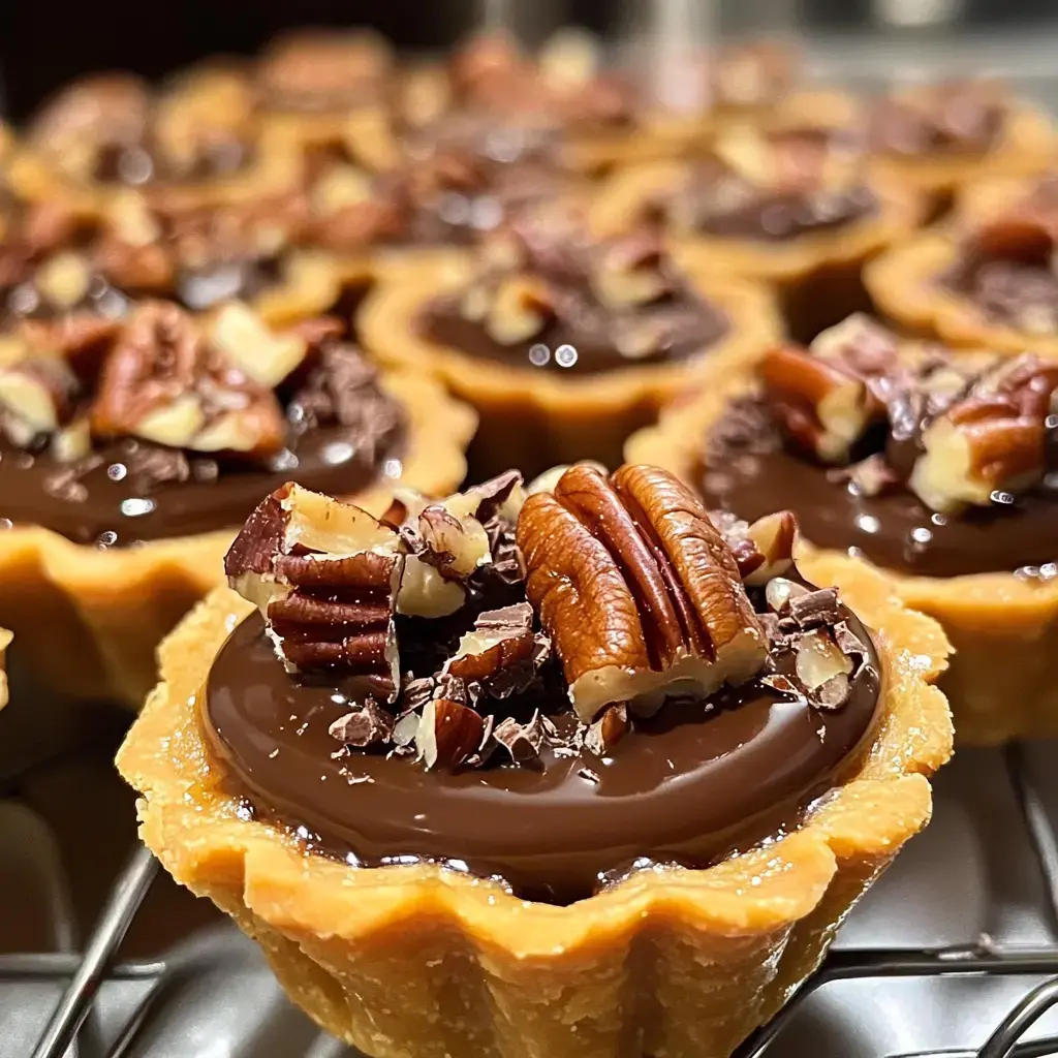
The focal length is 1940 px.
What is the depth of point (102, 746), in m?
0.211
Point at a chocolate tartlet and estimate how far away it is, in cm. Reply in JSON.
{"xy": [566, 337], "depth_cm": 24.5}
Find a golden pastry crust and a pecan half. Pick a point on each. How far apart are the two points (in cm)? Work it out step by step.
Golden pastry crust: at (547, 396), depth ≈ 24.0 cm
Pecan half: at (635, 589), depth ≈ 15.9 cm
Difference in the image plane ≈ 2.2 cm
Depth difference = 24.0 − 15.9 = 8.1 cm
Total distance = √(difference in the image plane² + depth difference²) = √(2.2² + 8.1²) = 8.4 cm
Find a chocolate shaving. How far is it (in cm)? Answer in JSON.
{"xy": [363, 724], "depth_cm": 15.7}
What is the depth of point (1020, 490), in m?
0.193
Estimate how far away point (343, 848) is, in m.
0.155
